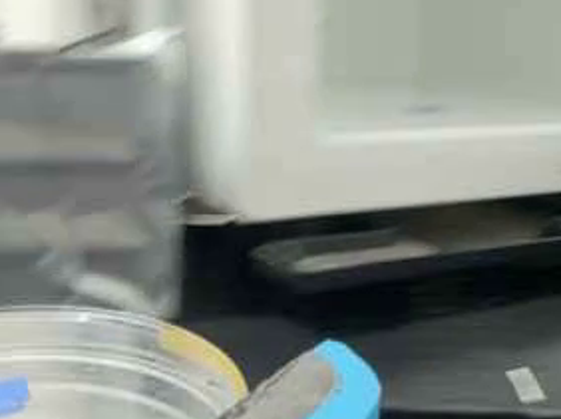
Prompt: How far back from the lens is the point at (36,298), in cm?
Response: 35.0

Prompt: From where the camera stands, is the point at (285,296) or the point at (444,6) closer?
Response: point at (285,296)

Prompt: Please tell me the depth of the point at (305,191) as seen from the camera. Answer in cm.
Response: 37.3

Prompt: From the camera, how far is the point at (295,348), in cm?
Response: 33.5

